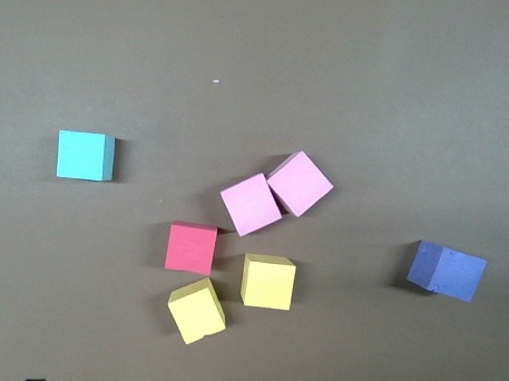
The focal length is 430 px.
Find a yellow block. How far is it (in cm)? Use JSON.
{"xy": [195, 309], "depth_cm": 58.0}
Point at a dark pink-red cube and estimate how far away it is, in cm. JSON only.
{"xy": [193, 242], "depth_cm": 56.6}
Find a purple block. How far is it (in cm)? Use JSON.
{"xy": [250, 203], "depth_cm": 55.6}
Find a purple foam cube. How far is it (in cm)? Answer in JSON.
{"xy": [446, 271], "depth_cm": 56.4}
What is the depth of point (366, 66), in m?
0.583
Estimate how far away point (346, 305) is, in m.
0.635
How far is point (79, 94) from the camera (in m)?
0.596
